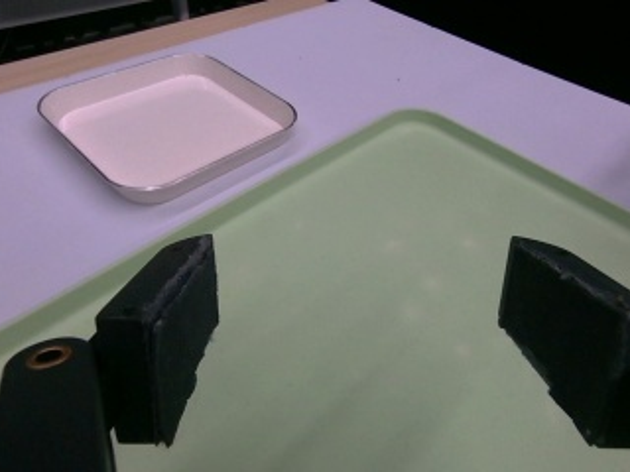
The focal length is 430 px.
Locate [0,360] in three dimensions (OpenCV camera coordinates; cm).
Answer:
(-14.4, 5.7, 19.7)

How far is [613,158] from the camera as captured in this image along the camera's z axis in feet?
1.19

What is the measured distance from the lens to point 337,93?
402 millimetres

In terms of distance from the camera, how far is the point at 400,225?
281 millimetres

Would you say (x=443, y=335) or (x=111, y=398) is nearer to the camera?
(x=111, y=398)

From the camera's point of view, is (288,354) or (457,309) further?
(457,309)

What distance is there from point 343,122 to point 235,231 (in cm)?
15.7

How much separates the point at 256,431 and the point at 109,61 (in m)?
0.42

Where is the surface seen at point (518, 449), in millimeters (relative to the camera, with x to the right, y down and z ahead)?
(92, 96, 190)

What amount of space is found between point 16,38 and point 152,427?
6.880ft

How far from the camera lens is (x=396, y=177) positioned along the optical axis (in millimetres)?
315

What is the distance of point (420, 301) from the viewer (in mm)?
241

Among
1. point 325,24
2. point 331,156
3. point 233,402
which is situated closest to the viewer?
point 233,402

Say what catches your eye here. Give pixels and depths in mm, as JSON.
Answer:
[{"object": "white dish", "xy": [164, 122], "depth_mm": 347}]

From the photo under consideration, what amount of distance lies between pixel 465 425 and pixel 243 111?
11.47 inches

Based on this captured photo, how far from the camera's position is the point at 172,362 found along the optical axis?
0.242 ft

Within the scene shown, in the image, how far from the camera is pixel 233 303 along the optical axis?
230 mm

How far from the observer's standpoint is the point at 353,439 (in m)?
0.19
